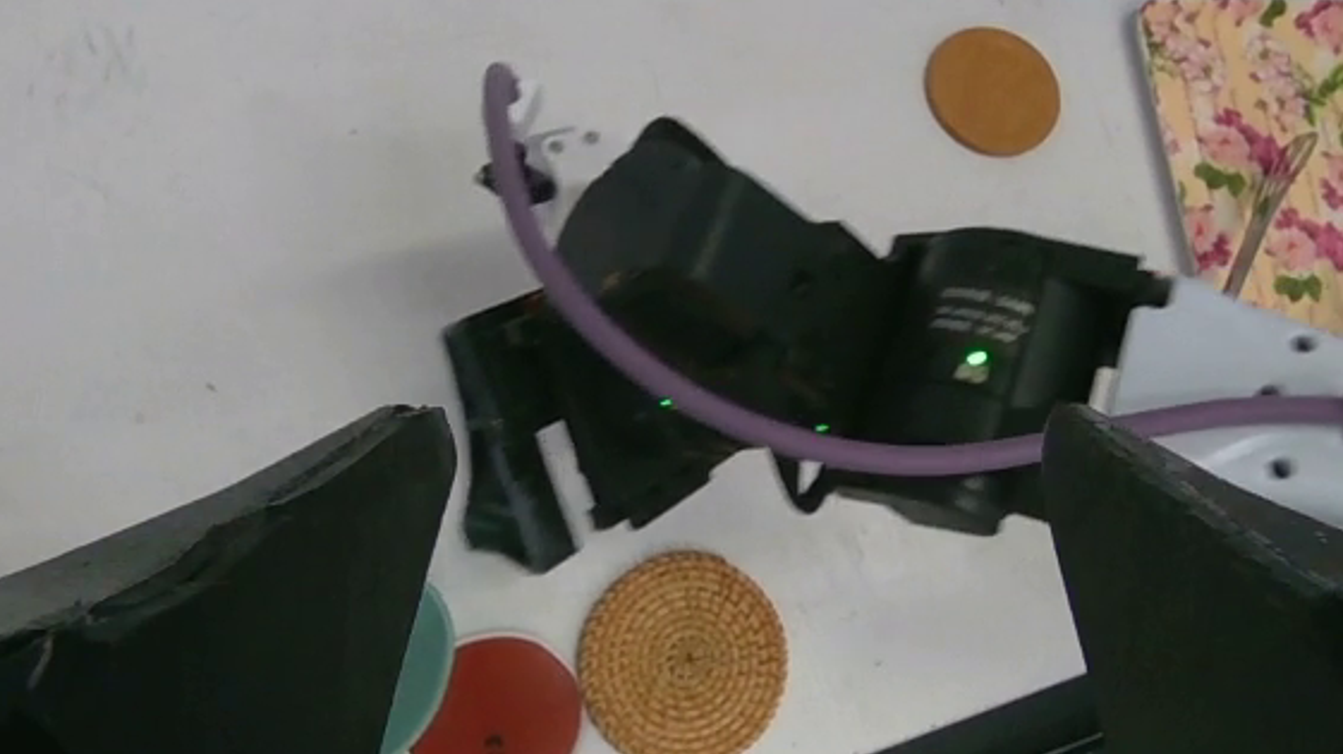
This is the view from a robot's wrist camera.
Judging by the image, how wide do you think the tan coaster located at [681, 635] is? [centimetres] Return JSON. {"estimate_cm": 10.5}
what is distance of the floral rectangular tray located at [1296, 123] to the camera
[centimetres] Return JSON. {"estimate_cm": 70.9}
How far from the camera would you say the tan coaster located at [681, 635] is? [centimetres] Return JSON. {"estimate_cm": 53.4}
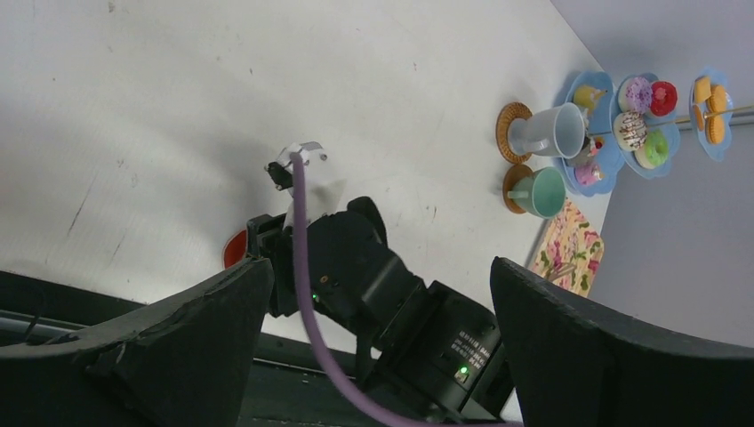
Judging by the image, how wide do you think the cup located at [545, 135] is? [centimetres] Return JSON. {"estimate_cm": 7.5}
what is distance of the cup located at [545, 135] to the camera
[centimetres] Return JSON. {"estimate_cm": 59.0}
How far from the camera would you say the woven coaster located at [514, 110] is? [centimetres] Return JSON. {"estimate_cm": 66.8}
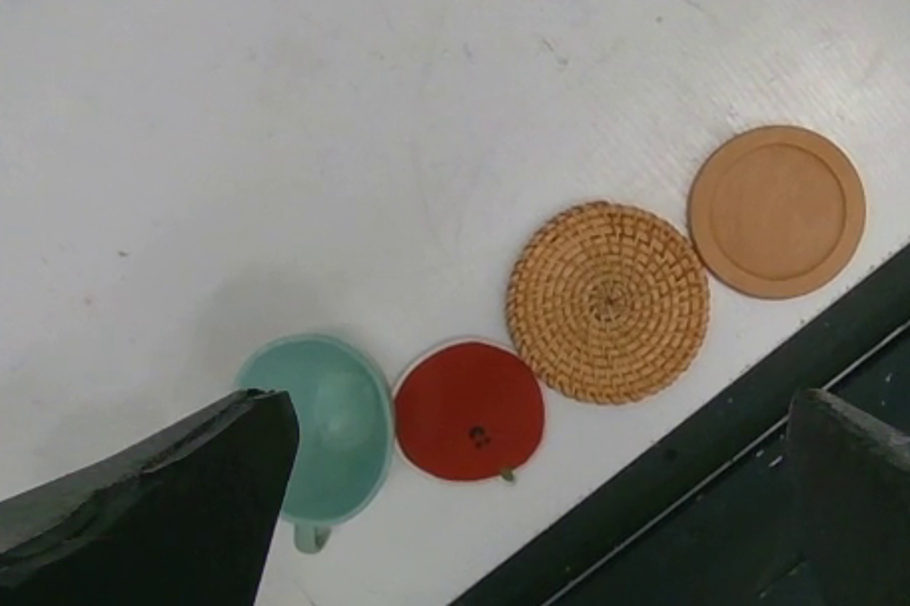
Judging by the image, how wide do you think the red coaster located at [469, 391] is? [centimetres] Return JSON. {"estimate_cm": 8.2}
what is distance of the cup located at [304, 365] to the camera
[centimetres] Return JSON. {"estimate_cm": 45.6}
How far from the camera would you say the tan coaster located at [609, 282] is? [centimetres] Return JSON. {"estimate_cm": 46.2}
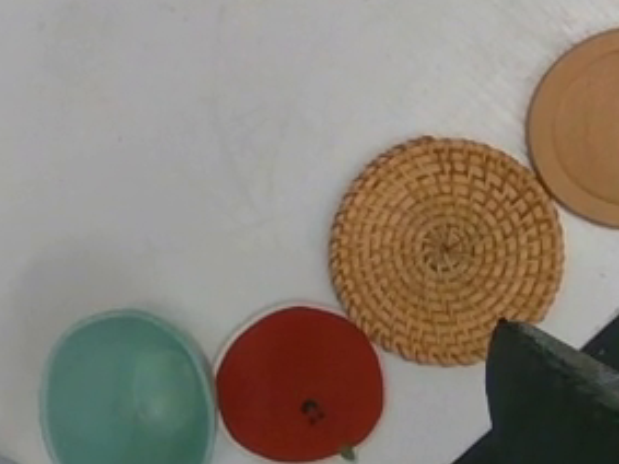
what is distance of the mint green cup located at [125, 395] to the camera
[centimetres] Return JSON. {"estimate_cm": 48.5}
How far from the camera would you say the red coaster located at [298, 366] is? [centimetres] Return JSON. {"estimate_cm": 47.1}
